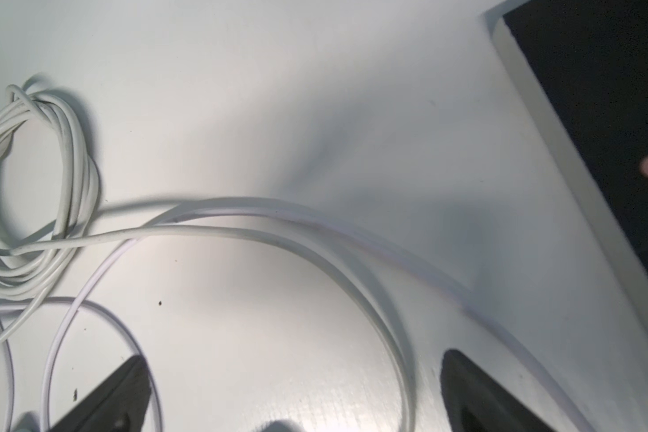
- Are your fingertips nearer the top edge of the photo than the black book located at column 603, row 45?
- No.
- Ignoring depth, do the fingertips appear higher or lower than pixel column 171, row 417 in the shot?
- In the shot, the fingertips appear higher than pixel column 171, row 417.
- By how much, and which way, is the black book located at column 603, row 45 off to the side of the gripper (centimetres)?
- Probably 10.1 cm to the right.
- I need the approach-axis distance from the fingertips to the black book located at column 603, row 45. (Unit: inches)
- Roughly 1.7 in ahead of the tips.
